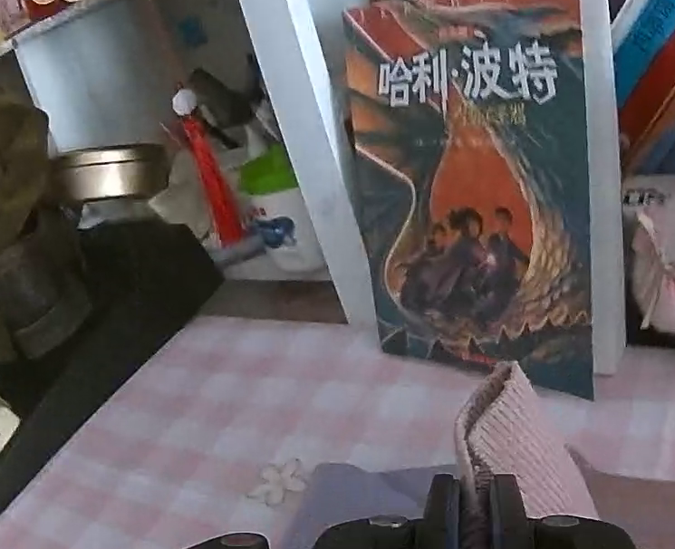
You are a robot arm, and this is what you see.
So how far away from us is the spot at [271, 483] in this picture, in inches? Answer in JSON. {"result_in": 15.7}
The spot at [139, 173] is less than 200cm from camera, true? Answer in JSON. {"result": true}
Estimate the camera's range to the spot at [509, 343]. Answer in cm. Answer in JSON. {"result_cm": 39.0}
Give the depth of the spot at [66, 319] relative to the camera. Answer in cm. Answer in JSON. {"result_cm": 55.4}
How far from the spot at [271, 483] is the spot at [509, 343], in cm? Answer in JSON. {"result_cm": 16.8}
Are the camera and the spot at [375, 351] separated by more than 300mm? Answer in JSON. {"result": true}
